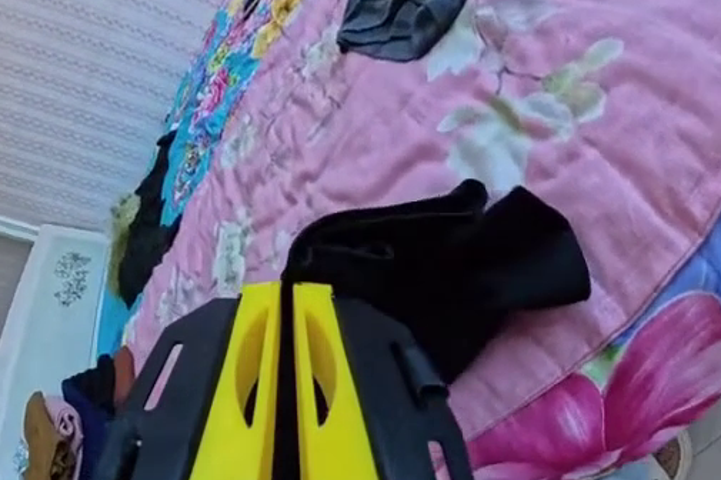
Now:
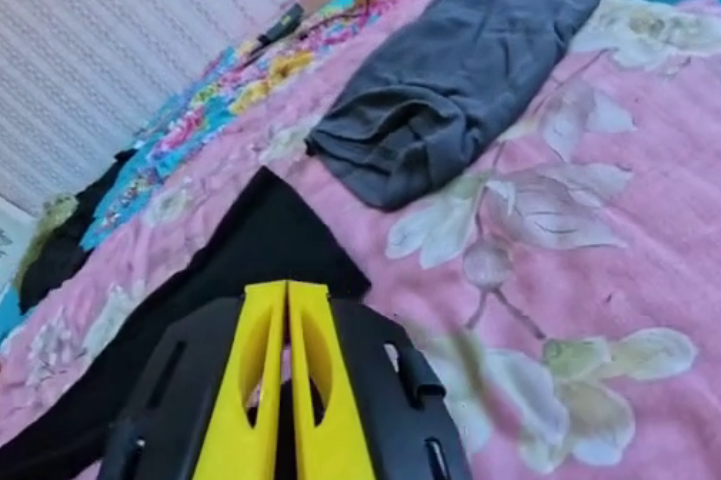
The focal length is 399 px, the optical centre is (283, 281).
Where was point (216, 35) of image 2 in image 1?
[200, 6]
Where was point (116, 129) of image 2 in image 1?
[145, 124]
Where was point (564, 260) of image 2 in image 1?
[536, 33]
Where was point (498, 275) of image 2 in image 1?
[503, 60]
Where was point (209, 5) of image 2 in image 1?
out of view
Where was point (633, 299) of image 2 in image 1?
[580, 34]
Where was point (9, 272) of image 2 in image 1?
[99, 281]
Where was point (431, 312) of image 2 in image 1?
[470, 97]
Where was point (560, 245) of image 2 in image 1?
[530, 26]
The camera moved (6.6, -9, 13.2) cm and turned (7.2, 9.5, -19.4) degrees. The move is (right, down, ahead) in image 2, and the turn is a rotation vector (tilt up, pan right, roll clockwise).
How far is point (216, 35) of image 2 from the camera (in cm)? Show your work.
Match in image 1: (200, 6)
Lens distortion: too large to triangulate
Depth ≈ 171.5 cm
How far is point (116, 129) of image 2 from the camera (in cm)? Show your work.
Match in image 1: (145, 124)
Lens distortion: too large to triangulate
Depth ≈ 197.7 cm
